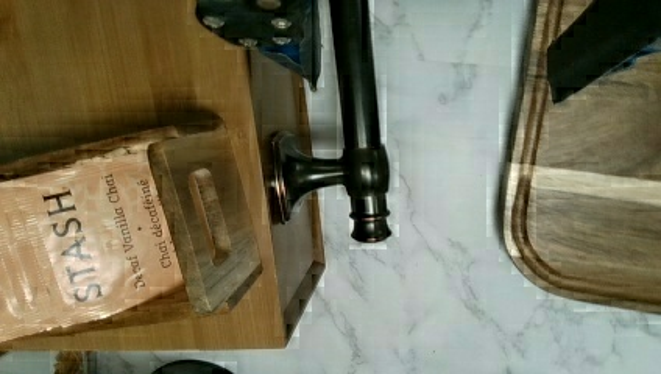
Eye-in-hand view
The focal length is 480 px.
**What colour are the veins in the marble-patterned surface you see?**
The veins are grey.

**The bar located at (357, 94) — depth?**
The depth is 264 mm.

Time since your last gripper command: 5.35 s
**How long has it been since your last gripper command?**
It has been 5.35 s since my last gripper command.

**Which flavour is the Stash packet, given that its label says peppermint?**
The label doesn't say peppermint; it reads Decaf Vanilla Chai.

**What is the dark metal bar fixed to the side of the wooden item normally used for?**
It is a handle, normally used for gripping the wooden item to lift or move it.

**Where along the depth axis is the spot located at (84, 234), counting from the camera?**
Approximately 197 mm.

